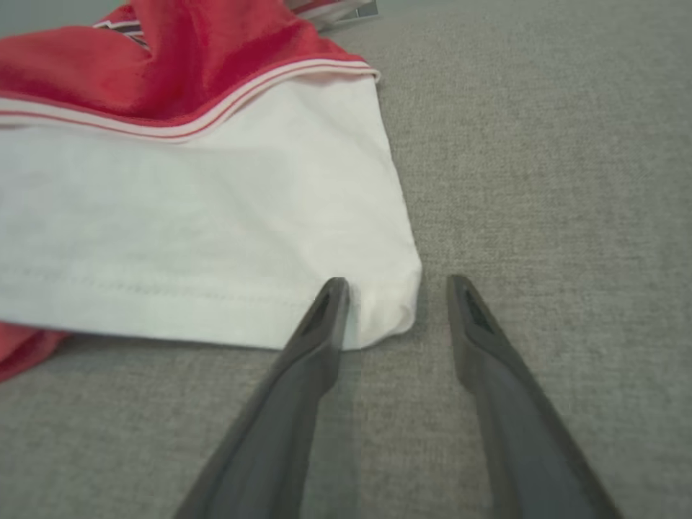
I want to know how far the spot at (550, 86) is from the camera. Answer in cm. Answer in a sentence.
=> In camera coordinates, the spot at (550, 86) has a depth of 13.4cm.
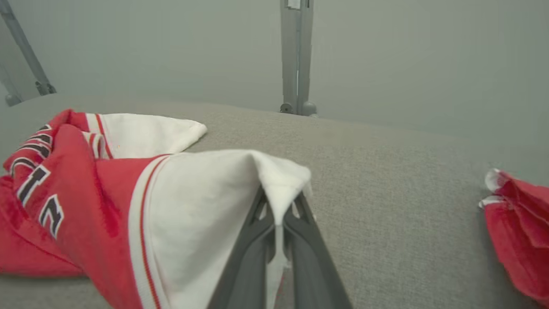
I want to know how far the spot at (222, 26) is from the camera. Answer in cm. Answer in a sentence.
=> In camera coordinates, the spot at (222, 26) has a depth of 67.1cm.
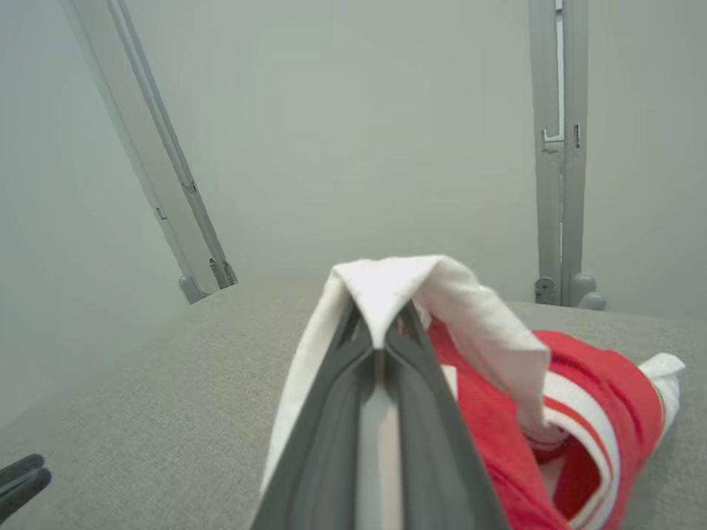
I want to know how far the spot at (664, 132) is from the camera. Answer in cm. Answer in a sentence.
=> In camera coordinates, the spot at (664, 132) has a depth of 47.9cm.
